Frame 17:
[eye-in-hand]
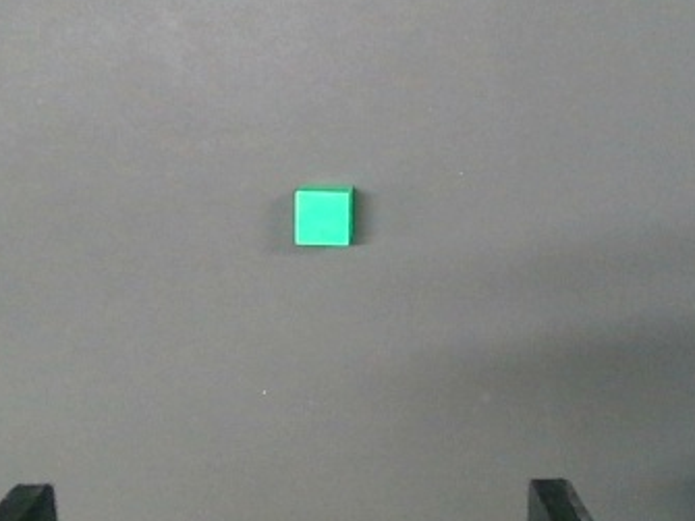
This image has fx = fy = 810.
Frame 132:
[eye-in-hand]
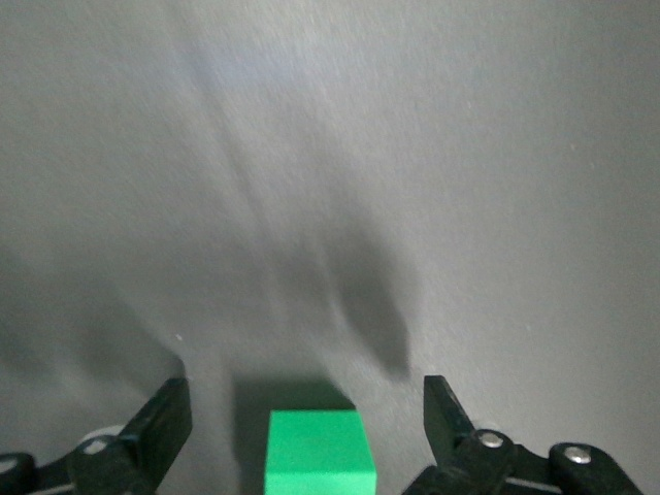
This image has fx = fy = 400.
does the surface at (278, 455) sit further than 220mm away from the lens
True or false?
false
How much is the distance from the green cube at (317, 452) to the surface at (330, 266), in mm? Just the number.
65
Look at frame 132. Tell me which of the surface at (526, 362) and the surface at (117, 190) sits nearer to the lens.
surface at (117, 190)
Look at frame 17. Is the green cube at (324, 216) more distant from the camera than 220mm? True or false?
true
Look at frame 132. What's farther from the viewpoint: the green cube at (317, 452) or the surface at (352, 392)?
surface at (352, 392)
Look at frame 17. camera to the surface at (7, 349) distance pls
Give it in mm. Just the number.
595
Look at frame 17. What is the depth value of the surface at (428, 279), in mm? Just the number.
562
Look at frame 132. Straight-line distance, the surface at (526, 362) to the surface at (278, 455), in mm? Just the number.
109
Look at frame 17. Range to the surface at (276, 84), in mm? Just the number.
543
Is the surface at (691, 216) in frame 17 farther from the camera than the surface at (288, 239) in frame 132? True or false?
true
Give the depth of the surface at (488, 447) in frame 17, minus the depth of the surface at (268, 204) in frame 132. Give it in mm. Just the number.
439
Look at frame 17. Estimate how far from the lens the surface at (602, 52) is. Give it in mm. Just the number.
523
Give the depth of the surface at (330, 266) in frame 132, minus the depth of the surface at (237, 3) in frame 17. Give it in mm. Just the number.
-383
